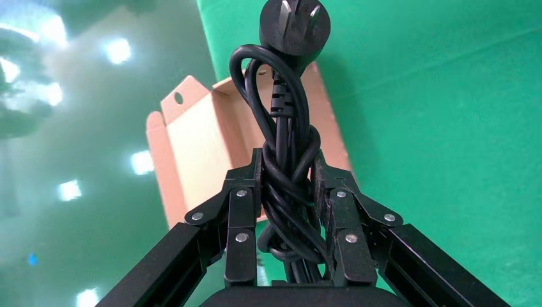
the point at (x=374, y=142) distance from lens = 420 millimeters.
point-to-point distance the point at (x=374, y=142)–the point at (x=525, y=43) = 218 millimeters.
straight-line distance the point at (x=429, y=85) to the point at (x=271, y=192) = 352 millimeters.
